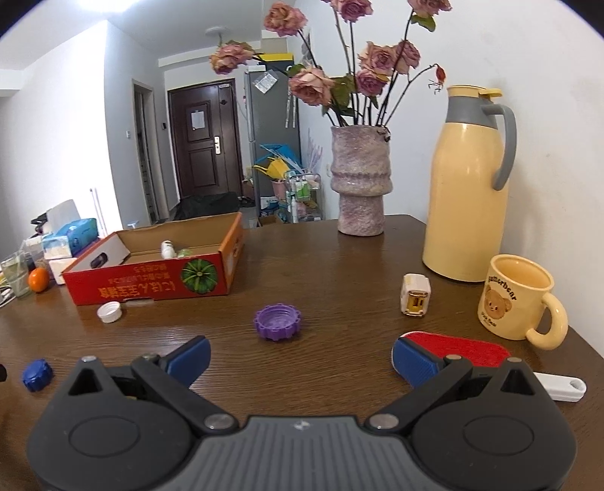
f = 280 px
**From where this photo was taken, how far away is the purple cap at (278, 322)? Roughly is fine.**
Roughly 13 in

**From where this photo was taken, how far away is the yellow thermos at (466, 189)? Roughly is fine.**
Roughly 14 in

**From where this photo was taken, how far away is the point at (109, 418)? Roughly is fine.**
Roughly 2 in

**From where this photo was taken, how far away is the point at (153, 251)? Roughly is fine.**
Roughly 23 in

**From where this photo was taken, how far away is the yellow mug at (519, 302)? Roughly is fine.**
Roughly 10 in

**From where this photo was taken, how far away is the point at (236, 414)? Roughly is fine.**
Roughly 9 in

